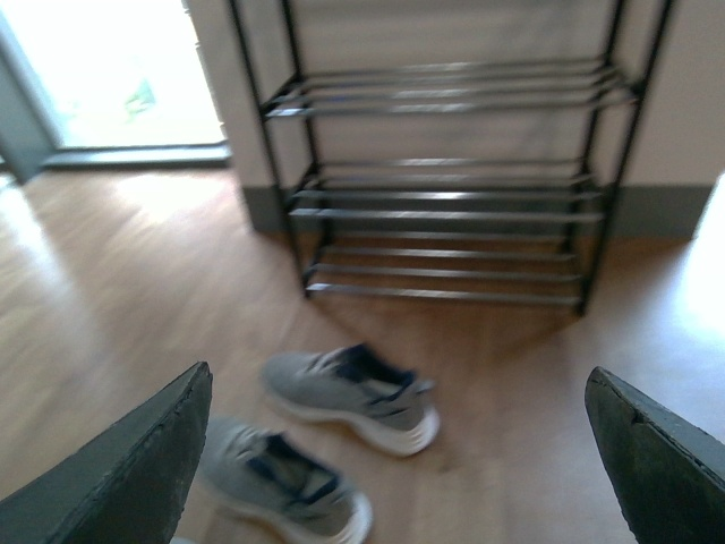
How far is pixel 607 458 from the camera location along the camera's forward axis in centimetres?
9.1

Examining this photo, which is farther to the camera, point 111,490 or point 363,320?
point 363,320

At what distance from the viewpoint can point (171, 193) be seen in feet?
4.25

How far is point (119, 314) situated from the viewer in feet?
2.93

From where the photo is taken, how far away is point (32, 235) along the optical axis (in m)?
1.18

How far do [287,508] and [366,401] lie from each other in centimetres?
16.4

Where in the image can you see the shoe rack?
(448,183)

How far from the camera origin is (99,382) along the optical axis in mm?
763

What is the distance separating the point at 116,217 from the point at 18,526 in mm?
1331

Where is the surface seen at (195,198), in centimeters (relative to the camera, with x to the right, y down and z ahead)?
(-46.7, -21.9, 125.6)

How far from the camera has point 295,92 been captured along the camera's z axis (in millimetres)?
738

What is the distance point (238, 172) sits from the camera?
1042 mm

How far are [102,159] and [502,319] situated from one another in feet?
4.71

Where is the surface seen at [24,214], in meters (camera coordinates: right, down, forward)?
(-0.970, -0.180, 1.280)

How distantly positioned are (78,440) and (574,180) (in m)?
0.93

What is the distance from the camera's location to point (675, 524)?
0.07 metres

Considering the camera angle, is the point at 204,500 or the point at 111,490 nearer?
the point at 111,490
